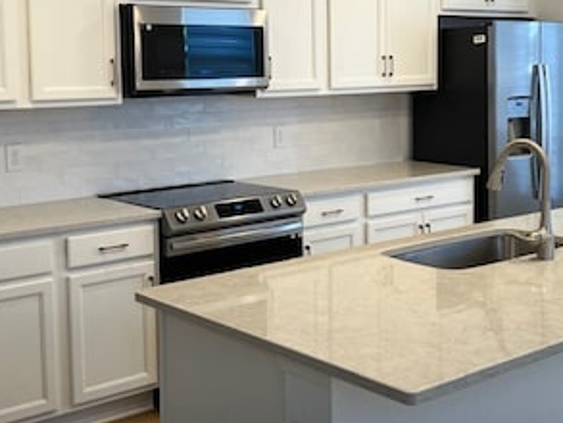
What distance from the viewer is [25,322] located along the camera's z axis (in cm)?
356

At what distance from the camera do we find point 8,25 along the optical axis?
3.62 metres

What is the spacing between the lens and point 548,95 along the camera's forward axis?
16.2ft

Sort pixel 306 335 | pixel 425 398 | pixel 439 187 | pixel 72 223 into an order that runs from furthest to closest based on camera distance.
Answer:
pixel 439 187
pixel 72 223
pixel 306 335
pixel 425 398

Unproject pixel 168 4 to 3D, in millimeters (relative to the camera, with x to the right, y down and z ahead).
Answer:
(-481, -881, 3993)

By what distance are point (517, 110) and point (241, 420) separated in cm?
309

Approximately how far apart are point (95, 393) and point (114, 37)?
1425mm

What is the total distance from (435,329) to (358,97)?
3.16 m

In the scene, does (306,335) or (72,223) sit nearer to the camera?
(306,335)

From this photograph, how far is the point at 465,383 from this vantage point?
1.83 m

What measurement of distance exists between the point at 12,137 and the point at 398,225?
1.86 meters

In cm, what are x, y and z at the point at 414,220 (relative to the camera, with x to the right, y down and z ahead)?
(67, 4, 471)

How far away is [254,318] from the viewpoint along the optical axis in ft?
7.33

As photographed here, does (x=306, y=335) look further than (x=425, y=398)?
Yes

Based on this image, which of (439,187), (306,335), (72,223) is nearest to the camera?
(306,335)

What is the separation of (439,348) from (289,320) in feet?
1.29

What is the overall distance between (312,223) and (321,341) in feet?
7.38

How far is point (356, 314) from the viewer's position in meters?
2.25

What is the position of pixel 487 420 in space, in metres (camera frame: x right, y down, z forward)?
(0.52, 0.53, 2.38)

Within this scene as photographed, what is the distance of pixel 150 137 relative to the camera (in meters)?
4.40

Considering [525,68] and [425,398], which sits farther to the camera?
[525,68]

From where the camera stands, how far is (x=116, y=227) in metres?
3.73

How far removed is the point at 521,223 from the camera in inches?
130
